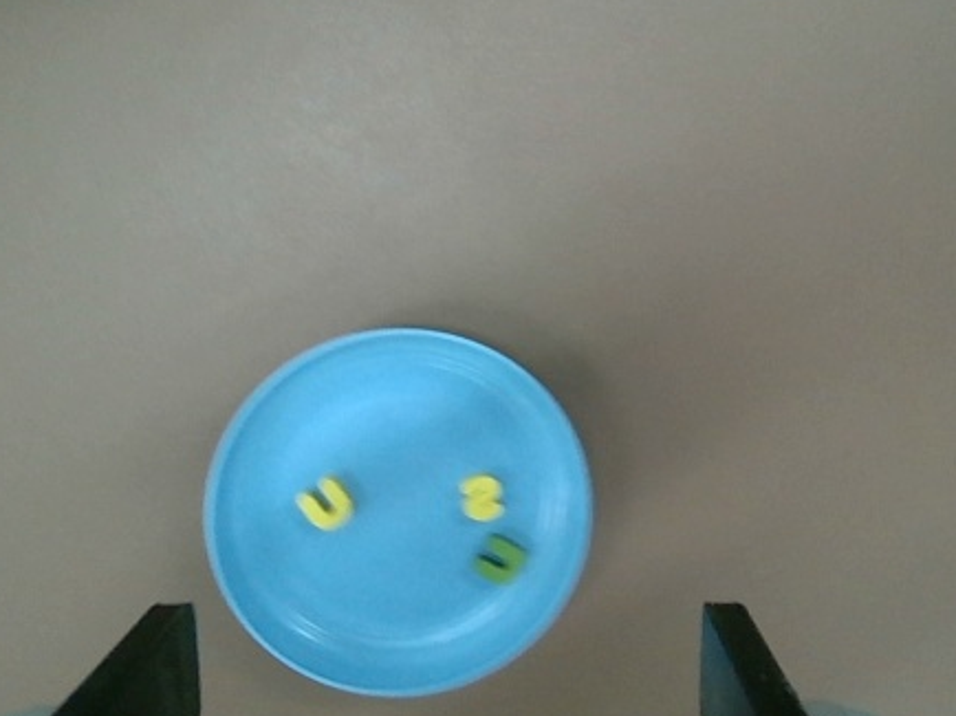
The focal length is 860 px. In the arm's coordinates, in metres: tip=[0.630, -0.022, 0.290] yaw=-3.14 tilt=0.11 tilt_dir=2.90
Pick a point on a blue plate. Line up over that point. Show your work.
Blue plate: pixel (399, 580)
Where the gripper would land: (428, 354)
Gap right in the image ~ -0.019 m
Gap up in the image ~ -0.125 m
Image right, in the arm's axes = (cos(yaw), sin(yaw)) = (cos(-3.14), sin(-3.14)) = (-1.000, -0.002)
Image up, in the arm's axes = (-sin(yaw), cos(yaw)) = (0.002, -1.000)
Move = gap right * image right + gap up * image up = -0.019 * (-1.000, -0.002) + (-0.125) * (0.002, -1.000) = (0.019, 0.125) m
Target = tip + move = (0.630, -0.022) + (0.019, 0.125) = (0.649, 0.103) m
Length of the move = sqrt(0.019**2 + 0.125**2) = 0.126 m
Already lined up (within 0.02 m)? 0.126 >= 0.02, so no
